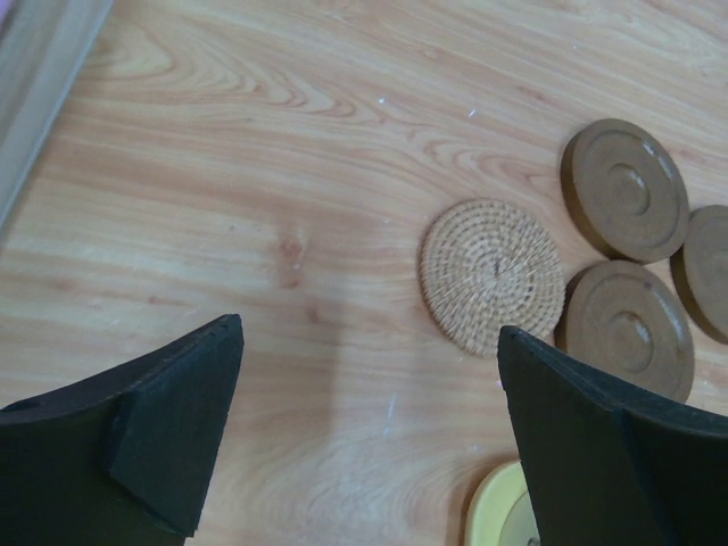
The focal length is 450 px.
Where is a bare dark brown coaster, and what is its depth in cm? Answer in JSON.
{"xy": [701, 261], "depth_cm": 32.6}
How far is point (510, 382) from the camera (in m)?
0.135
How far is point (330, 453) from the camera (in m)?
0.218
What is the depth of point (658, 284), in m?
0.303
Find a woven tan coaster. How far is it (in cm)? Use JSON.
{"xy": [491, 275], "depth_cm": 27.0}
